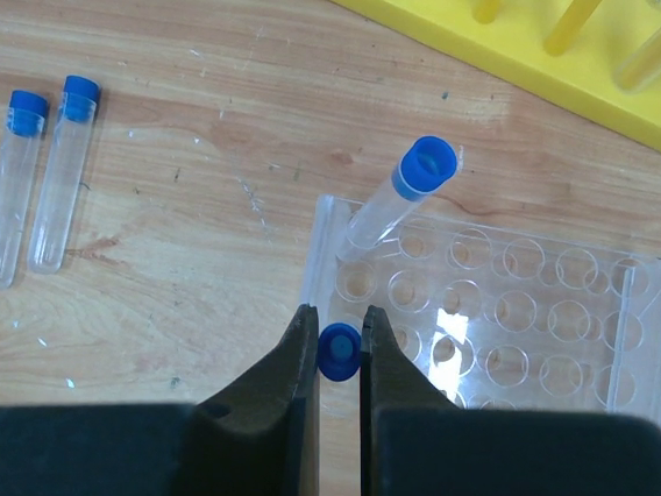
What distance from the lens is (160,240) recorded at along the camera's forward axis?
0.716ft

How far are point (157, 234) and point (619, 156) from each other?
200 mm

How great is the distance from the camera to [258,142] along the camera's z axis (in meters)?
0.220

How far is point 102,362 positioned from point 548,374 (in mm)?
184

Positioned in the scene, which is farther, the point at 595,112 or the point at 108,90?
the point at 108,90

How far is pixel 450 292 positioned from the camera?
203 millimetres

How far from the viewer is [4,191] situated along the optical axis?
0.220 metres

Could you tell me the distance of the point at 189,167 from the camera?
221 mm

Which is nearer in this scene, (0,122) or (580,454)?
(580,454)

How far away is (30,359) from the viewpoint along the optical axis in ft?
0.710

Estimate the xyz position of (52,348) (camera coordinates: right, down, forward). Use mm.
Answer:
(-116, 42, 216)

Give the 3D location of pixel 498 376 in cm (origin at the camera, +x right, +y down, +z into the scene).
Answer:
(6.8, 5.2, 19.7)

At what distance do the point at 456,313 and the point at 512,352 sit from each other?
28mm

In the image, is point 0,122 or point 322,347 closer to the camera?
point 322,347

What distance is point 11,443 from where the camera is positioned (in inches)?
1.33

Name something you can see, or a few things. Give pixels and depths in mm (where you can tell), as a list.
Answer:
- table (226, 119): 223 mm
- clear vial tray (507, 328)
- pinched vial (340, 354)
- standing vial (402, 195): 141 mm
- yellow rack (576, 59): 198 mm

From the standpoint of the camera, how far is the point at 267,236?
214 millimetres
